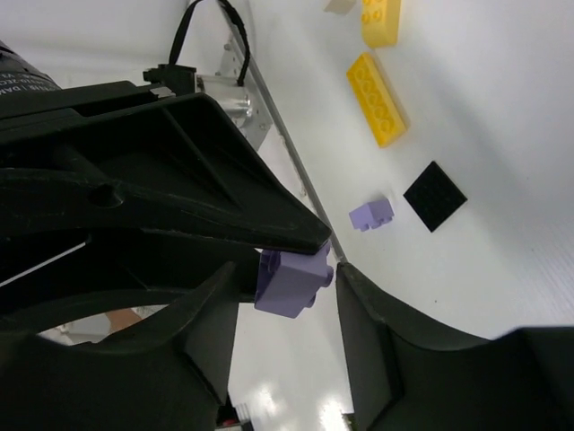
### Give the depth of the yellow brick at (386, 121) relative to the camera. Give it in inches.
13.7 inches

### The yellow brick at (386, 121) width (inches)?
1.3 inches

